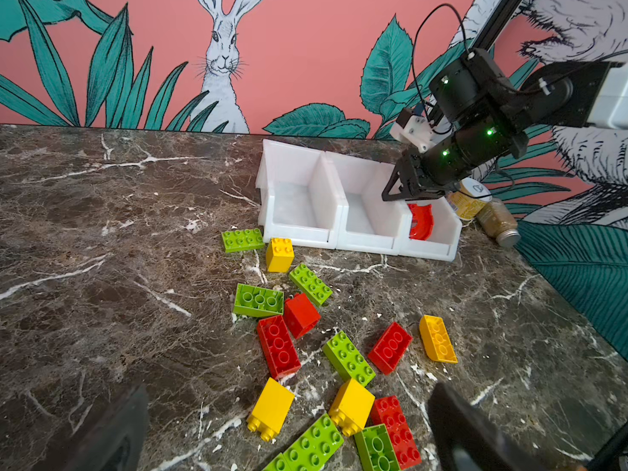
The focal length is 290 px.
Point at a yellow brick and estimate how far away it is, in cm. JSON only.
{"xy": [354, 400], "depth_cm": 32.0}
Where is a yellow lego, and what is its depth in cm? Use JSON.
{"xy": [266, 420], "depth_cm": 28.3}
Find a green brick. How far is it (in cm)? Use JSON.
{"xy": [345, 358], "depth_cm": 36.4}
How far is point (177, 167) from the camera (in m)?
0.521
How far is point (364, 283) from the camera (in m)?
0.474
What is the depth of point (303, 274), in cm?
43.7
